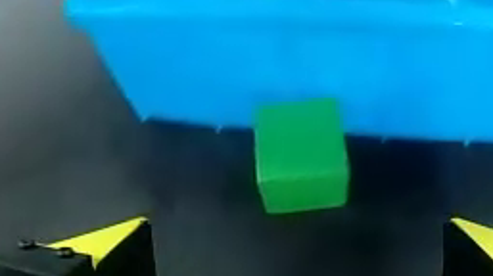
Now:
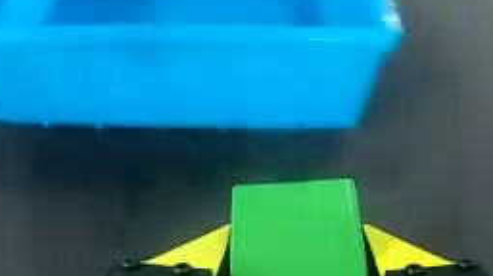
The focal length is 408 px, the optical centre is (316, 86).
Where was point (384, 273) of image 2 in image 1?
on the gripper
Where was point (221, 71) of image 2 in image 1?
[478, 71]
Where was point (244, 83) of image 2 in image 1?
out of view
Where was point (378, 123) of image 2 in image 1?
out of view
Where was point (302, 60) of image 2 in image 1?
out of view
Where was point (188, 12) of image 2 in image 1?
out of view
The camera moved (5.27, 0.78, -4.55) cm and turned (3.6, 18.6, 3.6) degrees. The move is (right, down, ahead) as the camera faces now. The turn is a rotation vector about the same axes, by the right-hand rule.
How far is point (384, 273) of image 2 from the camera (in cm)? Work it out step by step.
Match in image 1: it moves with the camera, so can't triangulate
Estimated depth ≈ 8.1 cm
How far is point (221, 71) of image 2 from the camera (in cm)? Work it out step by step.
Match in image 1: (478, 71)
Lens distortion: too large to triangulate
Estimated depth ≈ 18.0 cm
